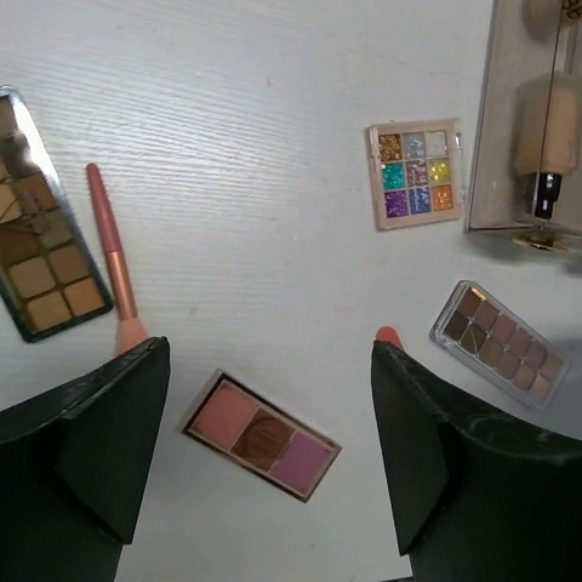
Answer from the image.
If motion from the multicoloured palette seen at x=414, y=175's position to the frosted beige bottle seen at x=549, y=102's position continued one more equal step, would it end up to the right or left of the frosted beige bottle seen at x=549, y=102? Right.
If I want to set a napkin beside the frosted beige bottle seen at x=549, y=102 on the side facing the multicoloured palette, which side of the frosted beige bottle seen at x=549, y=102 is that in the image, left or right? Left.
